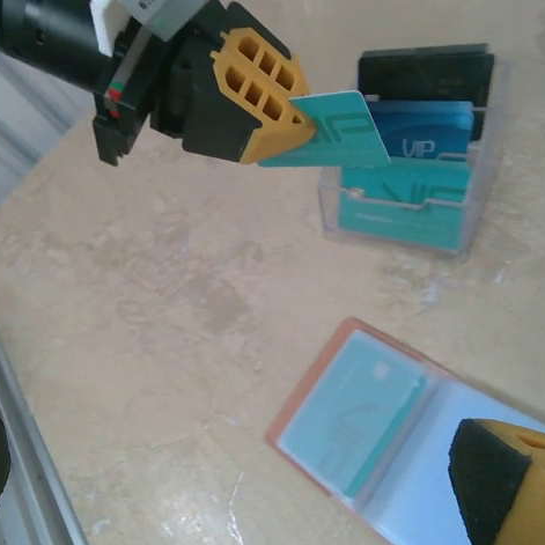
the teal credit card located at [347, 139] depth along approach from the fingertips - 0.171 m
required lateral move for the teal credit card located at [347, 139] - right
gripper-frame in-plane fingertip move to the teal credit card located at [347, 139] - 0.061 m right and 0.030 m up
